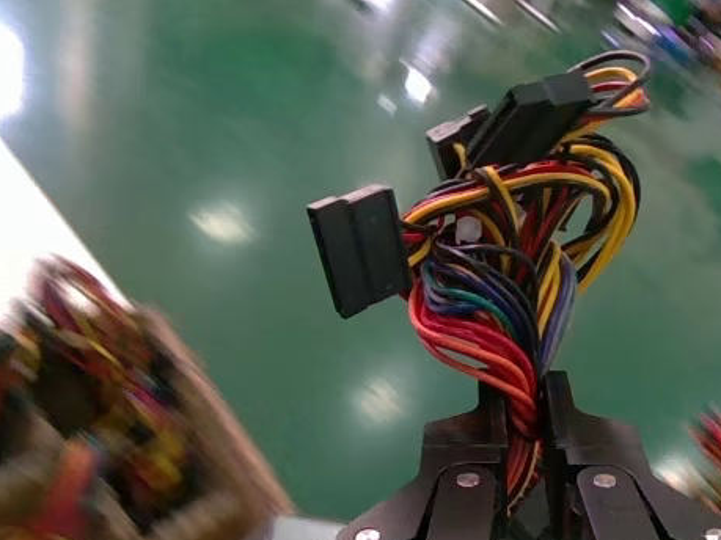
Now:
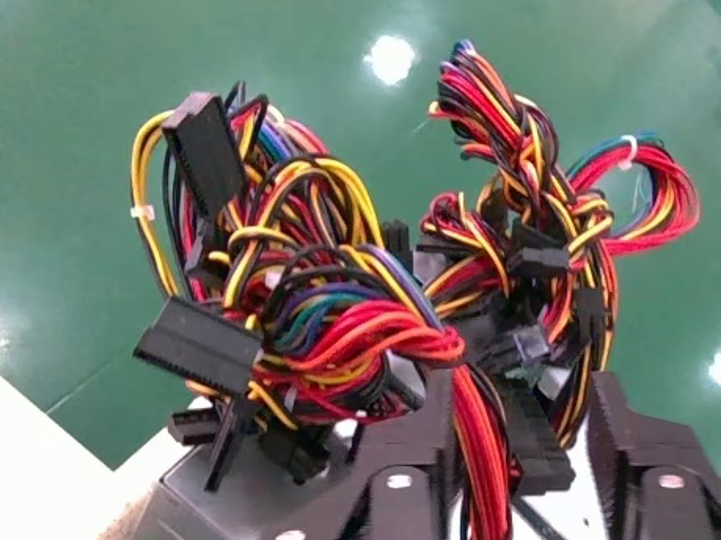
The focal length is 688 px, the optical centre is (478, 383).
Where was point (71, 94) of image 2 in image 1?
[314, 365]
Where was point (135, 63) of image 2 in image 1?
[359, 343]
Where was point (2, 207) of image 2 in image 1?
[260, 445]
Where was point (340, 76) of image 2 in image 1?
hidden
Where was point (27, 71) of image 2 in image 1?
[287, 348]
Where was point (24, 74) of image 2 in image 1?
[285, 350]
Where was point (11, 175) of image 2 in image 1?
[269, 421]
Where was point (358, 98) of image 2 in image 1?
hidden
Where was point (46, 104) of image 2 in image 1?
[297, 371]
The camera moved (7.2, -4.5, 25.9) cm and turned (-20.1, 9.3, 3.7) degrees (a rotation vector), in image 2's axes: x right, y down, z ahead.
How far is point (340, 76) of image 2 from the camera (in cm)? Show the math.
Same point in image 1: hidden, so can't triangulate
Depth ≈ 182.4 cm
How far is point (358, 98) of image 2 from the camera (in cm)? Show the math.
Same point in image 1: hidden, so can't triangulate
Depth ≈ 182.4 cm
